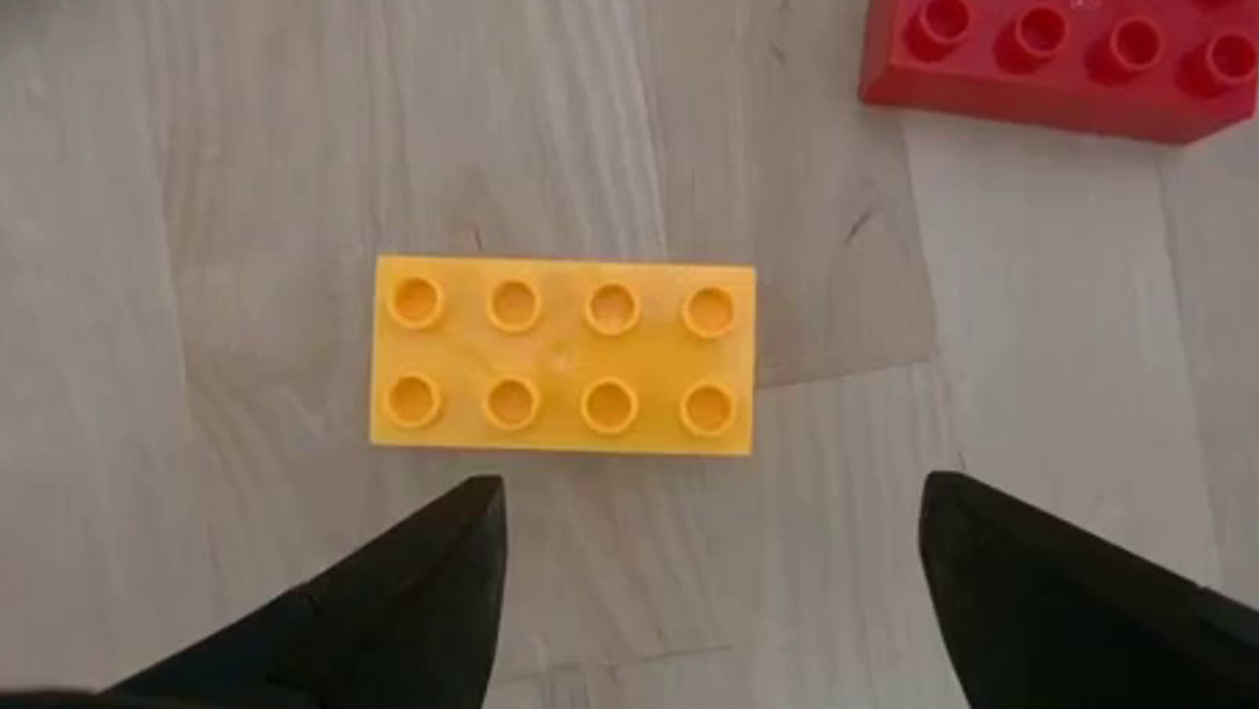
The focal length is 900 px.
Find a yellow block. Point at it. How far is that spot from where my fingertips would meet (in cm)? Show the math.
Where the fingertips would meet: at (706, 510), depth ≈ 10.9 cm
Yellow block: at (579, 355), depth ≈ 14.5 cm
Forward = object depth - fingertip depth = 14.5 - 10.9 = 3.6 cm
Right of the fingertips ≈ -1.7 cm
Down from the fingertips ≈ -1.9 cm
Total distance = √(forward² + right² + down²) = √(3.6² + (-1.7)² + (-1.9)²) = 4.4 cm
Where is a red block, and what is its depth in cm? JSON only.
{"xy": [1058, 18], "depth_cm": 14.5}
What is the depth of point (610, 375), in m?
0.14
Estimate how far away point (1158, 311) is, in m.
0.17
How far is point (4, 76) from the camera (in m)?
0.17
